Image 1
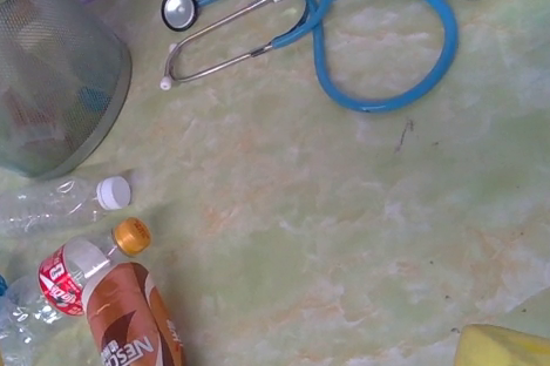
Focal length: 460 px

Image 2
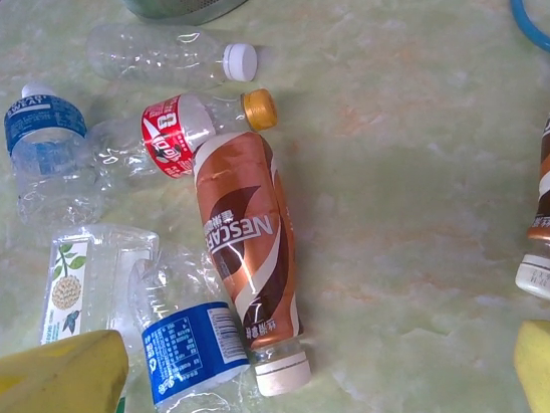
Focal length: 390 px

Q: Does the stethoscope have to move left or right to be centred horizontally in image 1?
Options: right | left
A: right
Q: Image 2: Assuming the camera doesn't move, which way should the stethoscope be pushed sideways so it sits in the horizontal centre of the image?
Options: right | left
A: left
